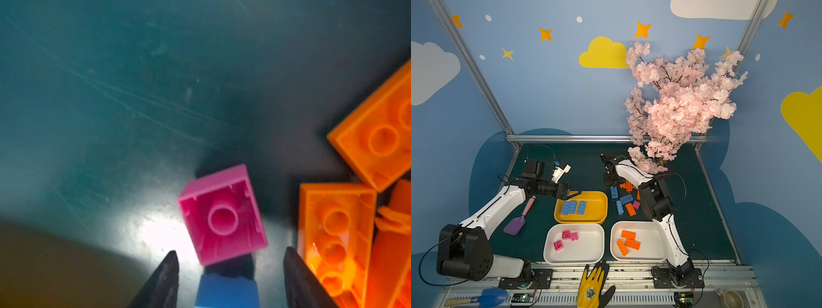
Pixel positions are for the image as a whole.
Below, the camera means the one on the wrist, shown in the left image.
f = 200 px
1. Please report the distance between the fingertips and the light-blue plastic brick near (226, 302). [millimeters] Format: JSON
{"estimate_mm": 19}
